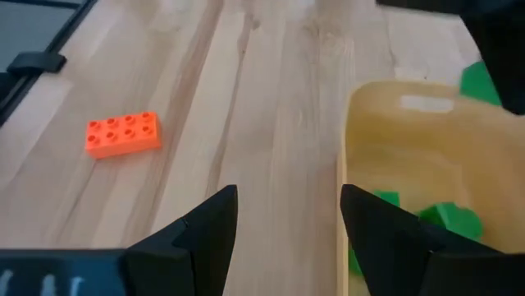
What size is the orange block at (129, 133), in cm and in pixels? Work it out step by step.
Real span ≈ 6.3 cm
Edges: (86, 141), (159, 129)
Apparent span = √((159 − 86)² + (141 − 129)²) = 74 px
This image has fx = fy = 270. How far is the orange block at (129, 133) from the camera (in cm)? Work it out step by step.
Distance from the camera = focal length × real span / apparent span = 270 × 6.3 / 74 = 23.0 cm
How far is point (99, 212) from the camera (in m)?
0.22
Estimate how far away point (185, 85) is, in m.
0.29
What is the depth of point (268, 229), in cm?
21.4
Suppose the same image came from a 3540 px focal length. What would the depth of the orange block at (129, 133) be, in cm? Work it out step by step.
Distance from the camera = focal length × real span / apparent span = 3540 × 6.3 / 74 = 301.4 cm
